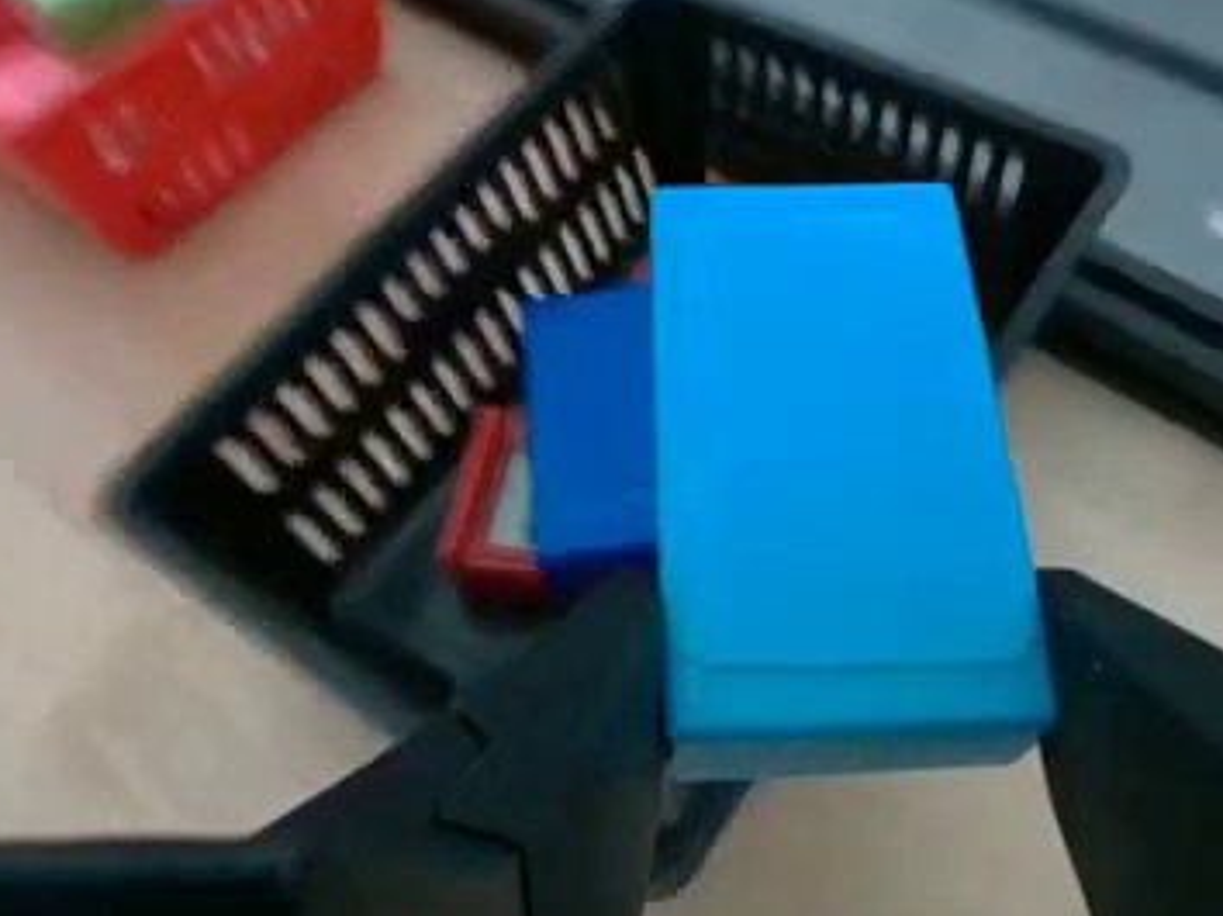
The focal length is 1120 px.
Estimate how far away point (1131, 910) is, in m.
0.08
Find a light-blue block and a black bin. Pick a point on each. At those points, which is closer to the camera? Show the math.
Light-blue block: at (844, 551), depth ≈ 10.1 cm
Black bin: at (285, 489), depth ≈ 20.1 cm
Comparison: 10.1 < 20.1
Closer: light-blue block
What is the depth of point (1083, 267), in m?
0.23
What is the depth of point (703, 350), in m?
0.11
